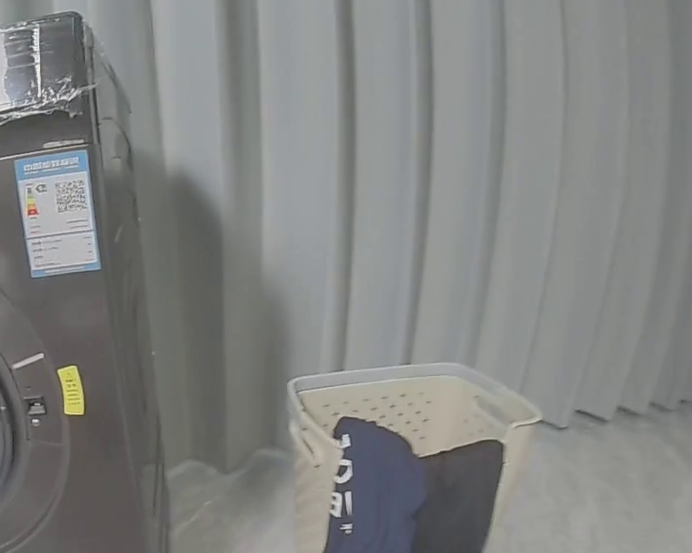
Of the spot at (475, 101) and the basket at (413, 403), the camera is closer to the basket at (413, 403).
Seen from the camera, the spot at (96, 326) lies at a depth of 39 cm.
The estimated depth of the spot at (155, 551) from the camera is 48 cm.
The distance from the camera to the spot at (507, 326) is 127 cm.
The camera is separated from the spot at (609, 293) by 142 cm.
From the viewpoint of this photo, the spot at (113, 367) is 40 cm away.
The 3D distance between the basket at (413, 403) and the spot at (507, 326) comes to 51 cm.
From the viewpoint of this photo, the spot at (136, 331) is 54 cm away.
